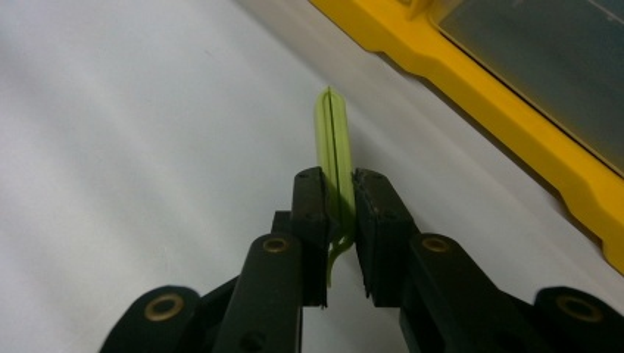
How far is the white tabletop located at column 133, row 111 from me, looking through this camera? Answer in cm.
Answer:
15.5 centimeters
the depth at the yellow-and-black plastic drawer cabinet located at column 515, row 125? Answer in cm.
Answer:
13.0 centimeters
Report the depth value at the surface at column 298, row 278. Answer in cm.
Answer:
5.8 centimeters
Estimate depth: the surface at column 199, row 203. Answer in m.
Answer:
0.142 meters
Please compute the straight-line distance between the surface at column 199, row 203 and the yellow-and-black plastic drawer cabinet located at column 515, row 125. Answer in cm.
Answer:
13.8 centimeters
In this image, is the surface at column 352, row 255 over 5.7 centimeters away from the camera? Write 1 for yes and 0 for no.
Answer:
1
